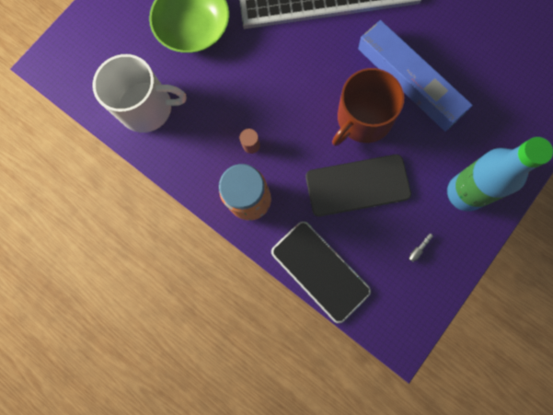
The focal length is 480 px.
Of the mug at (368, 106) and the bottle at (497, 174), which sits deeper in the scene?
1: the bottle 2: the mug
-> 2
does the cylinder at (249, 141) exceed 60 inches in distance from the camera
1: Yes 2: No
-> 2
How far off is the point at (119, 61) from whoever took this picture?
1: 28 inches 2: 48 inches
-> 1
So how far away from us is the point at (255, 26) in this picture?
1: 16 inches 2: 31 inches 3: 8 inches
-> 2
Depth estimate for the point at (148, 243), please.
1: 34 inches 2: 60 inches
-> 2
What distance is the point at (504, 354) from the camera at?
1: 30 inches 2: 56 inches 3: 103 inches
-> 2
